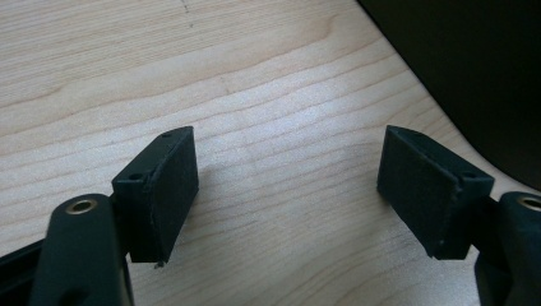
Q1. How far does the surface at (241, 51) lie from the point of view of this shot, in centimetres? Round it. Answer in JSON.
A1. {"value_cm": 13}

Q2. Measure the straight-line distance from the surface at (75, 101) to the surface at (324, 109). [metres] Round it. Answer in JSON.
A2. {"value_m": 0.11}

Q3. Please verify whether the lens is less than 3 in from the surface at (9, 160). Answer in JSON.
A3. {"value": false}

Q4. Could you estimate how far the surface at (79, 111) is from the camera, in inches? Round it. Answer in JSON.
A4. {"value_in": 5}

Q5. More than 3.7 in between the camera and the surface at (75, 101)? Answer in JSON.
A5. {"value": true}

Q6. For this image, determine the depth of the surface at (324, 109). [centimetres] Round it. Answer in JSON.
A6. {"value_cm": 12}

